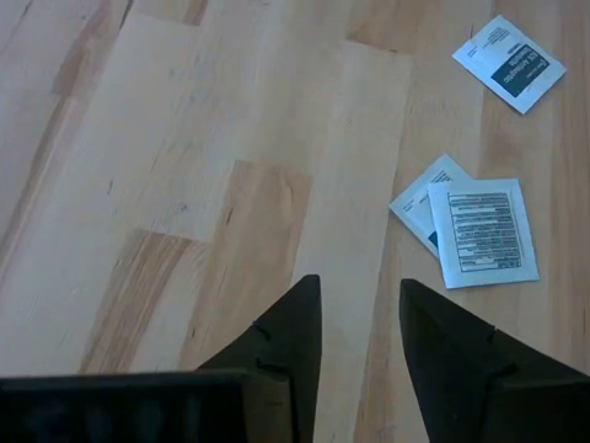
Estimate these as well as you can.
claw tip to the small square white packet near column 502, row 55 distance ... 21.1 cm
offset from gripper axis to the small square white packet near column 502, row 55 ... right by 9.8 cm, up by 7.0 cm
